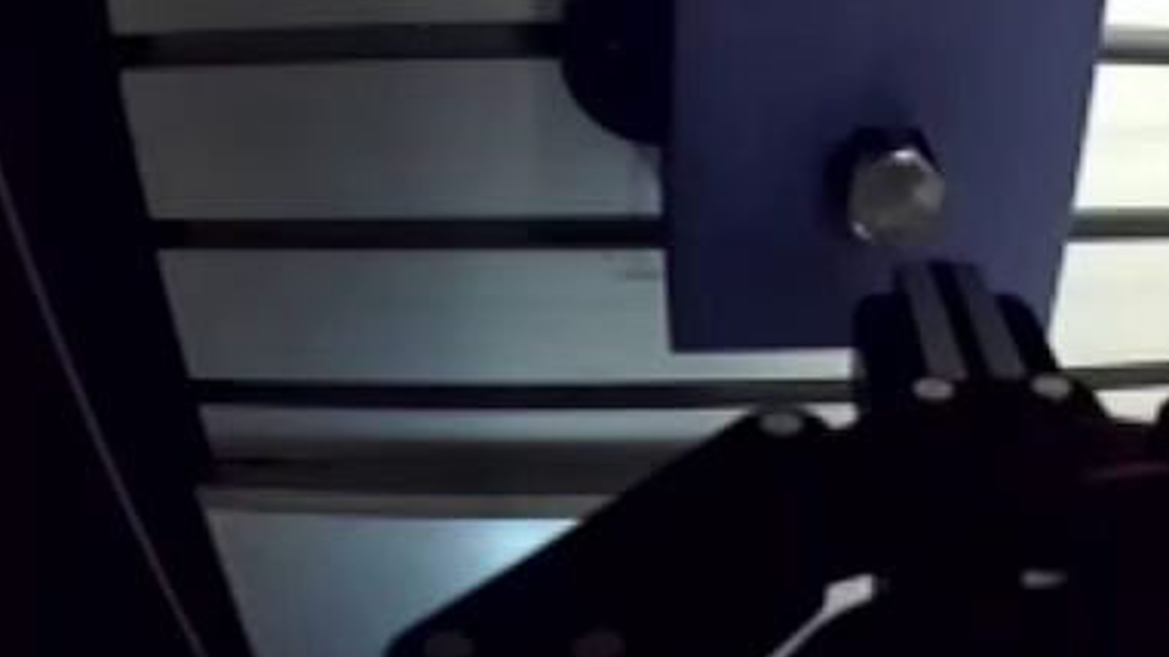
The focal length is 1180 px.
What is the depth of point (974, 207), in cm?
21.1
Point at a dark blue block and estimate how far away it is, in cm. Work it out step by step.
Location: (885, 4)
Endpoints: (671, 116), (1085, 108)
Apparent span = sqrt((1085 - 671)**2 + (116 - 108)**2) = 414 px
Actual span ~ 7.3 cm
Distance from the camera = focal length * actual span / apparent span = 1180 * 7.3 / 414 = 20.8 cm
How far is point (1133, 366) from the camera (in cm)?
32.0
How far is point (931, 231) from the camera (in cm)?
21.2
